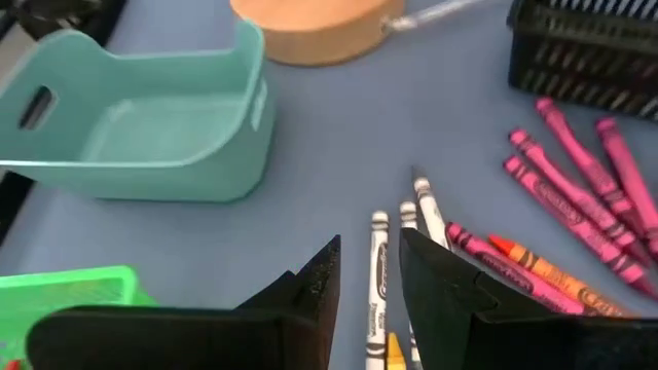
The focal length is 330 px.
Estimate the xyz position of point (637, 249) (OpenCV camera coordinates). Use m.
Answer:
(0.146, 0.029, 0.157)

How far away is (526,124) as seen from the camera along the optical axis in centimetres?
20.2

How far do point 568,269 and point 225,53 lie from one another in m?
0.228

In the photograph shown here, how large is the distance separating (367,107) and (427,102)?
3.9 centimetres

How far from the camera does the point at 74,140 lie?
0.226 meters

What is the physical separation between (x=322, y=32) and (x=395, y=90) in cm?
6.4

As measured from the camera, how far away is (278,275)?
17.9cm

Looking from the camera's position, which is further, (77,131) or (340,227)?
(77,131)

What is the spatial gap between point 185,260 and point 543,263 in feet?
0.616

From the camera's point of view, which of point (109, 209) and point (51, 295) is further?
point (109, 209)

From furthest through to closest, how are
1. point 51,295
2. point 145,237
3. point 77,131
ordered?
point 77,131 > point 145,237 > point 51,295

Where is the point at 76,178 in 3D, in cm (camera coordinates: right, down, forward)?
(-13.5, -0.5, 17.4)

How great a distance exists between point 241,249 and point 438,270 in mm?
139

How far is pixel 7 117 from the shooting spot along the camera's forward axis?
0.629 ft

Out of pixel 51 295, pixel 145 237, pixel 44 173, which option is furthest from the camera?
pixel 145 237

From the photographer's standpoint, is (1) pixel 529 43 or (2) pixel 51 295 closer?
(2) pixel 51 295

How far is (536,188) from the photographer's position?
0.584 feet

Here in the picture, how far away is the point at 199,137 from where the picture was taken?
0.229 meters

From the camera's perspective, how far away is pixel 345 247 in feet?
0.594

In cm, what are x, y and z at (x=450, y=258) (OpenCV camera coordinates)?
(2.9, 1.7, 8.1)

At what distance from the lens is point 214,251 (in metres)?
0.191

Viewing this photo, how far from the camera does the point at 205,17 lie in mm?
296

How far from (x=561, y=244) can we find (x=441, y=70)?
0.134 metres
